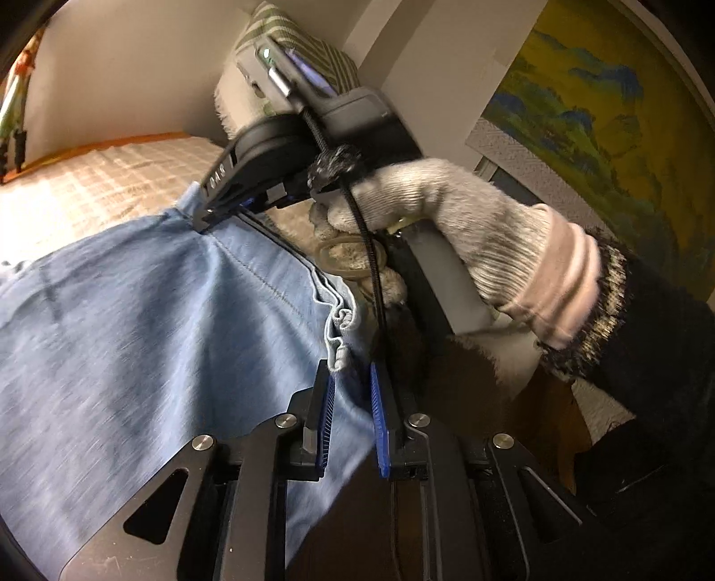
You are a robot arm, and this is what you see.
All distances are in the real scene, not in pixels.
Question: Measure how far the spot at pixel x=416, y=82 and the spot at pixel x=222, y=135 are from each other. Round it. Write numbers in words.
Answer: Forty inches.

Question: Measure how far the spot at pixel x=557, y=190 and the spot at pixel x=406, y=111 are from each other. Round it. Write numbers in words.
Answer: Thirty-four inches.

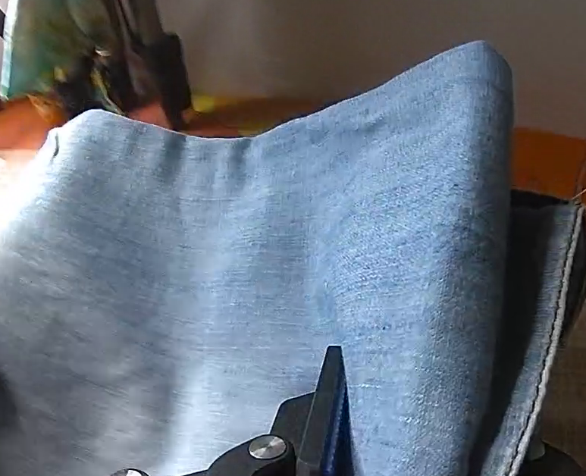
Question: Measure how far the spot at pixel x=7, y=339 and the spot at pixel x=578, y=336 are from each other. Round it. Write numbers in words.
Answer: Ten inches.

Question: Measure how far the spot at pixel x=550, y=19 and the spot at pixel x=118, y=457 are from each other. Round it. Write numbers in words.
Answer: Thirteen inches.

